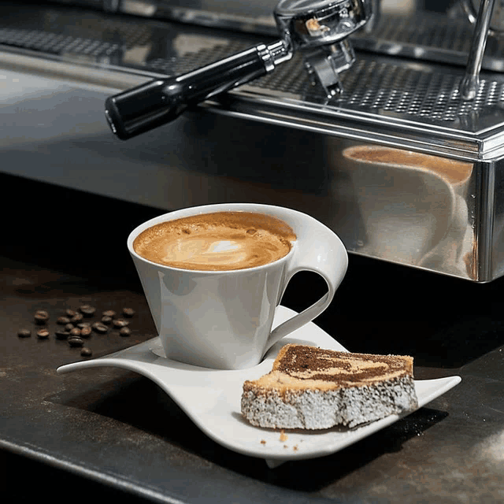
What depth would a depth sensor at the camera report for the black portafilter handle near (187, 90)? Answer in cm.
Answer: 95.8
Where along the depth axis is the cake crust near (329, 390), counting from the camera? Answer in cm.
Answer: 77.0
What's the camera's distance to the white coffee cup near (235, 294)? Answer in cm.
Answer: 81.7
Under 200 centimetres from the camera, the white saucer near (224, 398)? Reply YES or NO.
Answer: YES
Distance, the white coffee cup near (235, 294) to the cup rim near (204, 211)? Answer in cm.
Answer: 8.1
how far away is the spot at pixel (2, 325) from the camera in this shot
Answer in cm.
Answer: 95.9
